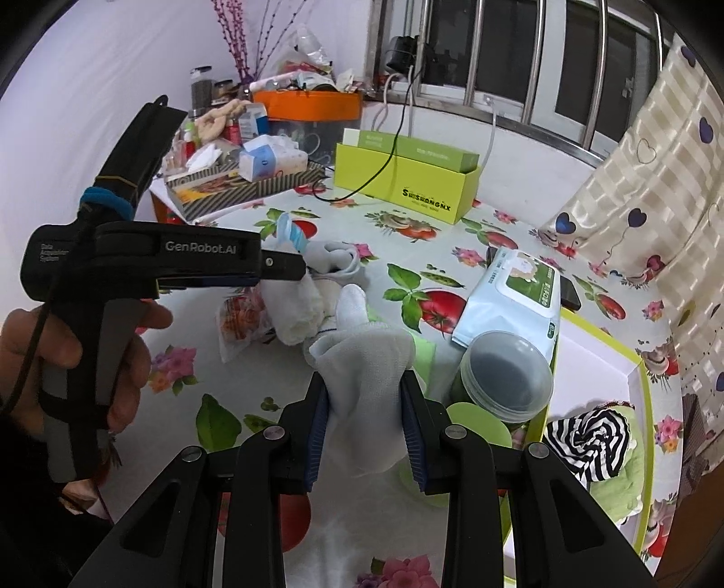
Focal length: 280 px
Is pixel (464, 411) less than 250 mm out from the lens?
yes
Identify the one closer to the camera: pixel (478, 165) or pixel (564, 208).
Of pixel (478, 165) and pixel (564, 208), the lower depth value goes to pixel (564, 208).
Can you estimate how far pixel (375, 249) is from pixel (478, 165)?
Going straight from pixel (478, 165) to pixel (375, 249) covers 381 mm.
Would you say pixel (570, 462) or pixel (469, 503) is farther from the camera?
Depth comparison of pixel (570, 462) and pixel (469, 503): the farther is pixel (570, 462).
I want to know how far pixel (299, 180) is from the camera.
Relative to the camera, pixel (299, 180) sits at a depth of 535 mm.
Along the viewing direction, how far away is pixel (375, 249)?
The estimated depth of pixel (375, 249) from the camera is 367 mm.
